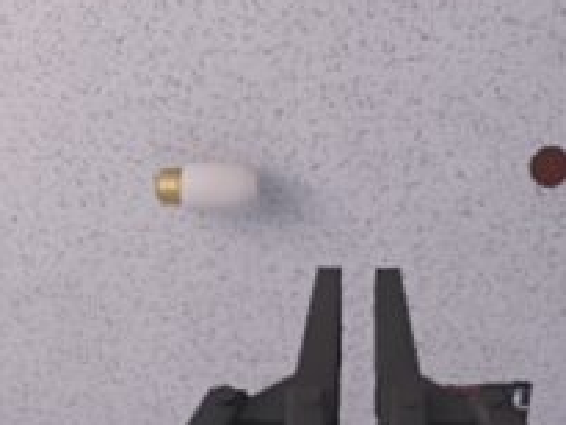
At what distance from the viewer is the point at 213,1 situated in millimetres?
280

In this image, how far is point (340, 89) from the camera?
0.289 metres

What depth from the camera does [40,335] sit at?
1.203 ft

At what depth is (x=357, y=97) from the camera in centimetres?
28.9

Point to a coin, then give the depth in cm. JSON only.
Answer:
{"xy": [550, 166], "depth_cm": 28.8}

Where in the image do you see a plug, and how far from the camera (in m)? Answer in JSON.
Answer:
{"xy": [211, 186], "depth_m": 0.291}

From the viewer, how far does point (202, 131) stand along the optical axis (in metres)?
0.305
